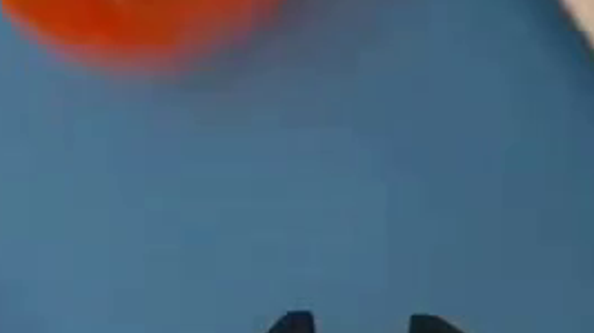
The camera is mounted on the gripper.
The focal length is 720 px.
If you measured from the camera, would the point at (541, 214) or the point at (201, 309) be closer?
Should be the point at (541, 214).
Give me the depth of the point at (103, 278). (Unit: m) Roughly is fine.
The depth is 0.29 m.
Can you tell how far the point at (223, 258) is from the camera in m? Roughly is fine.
That's 0.27 m.
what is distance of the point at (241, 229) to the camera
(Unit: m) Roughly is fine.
Somewhere near 0.27 m.
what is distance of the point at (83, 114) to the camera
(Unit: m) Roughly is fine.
0.29 m from the camera.
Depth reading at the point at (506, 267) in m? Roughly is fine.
0.24 m, roughly.
